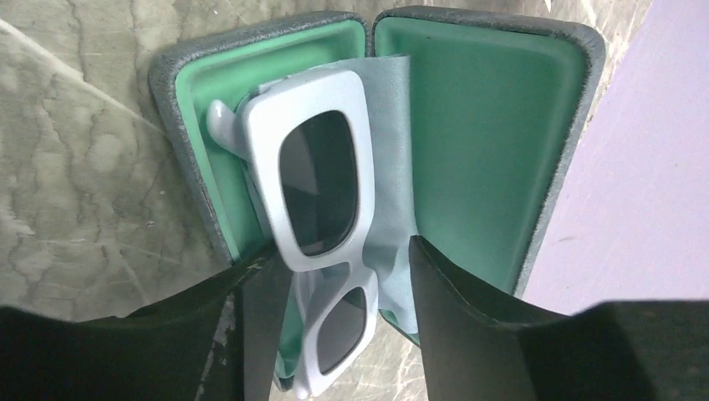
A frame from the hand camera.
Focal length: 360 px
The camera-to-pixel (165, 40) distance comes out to 9.3 cm.
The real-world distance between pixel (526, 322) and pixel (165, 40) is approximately 10.6 cm.
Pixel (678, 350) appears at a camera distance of 3.1 cm.
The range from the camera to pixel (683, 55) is 41.5 cm.
